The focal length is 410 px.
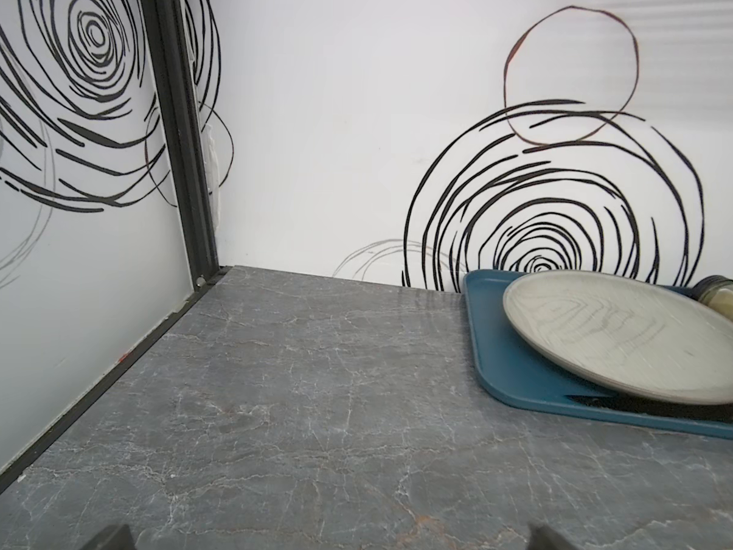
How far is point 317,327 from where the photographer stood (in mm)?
409

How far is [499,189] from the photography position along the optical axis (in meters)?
0.489

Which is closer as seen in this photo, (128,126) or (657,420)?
(657,420)

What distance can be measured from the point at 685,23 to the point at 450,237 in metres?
0.268

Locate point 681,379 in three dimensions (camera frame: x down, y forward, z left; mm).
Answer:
(79, 341, -246)

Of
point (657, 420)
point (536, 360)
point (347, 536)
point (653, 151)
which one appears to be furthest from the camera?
point (653, 151)

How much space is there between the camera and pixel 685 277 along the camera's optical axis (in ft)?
1.601

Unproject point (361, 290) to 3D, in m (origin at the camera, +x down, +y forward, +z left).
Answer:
(0.019, 0.482, 0.009)

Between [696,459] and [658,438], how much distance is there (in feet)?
0.073

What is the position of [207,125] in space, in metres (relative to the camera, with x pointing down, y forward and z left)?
(-0.177, 0.517, 0.204)

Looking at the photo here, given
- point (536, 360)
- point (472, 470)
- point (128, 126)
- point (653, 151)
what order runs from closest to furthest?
point (472, 470), point (536, 360), point (128, 126), point (653, 151)

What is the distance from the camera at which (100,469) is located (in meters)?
0.250

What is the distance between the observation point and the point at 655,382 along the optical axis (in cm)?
33.1

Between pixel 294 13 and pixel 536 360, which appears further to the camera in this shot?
pixel 294 13

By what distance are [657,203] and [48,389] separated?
2.032ft

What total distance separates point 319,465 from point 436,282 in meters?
0.311

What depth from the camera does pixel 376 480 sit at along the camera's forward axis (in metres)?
0.261

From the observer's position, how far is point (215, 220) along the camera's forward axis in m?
0.553

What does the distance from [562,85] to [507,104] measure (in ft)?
0.170

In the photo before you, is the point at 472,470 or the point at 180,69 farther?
the point at 180,69

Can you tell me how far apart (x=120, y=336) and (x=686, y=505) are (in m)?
0.486

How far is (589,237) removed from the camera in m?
0.491

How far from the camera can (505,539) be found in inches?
9.20
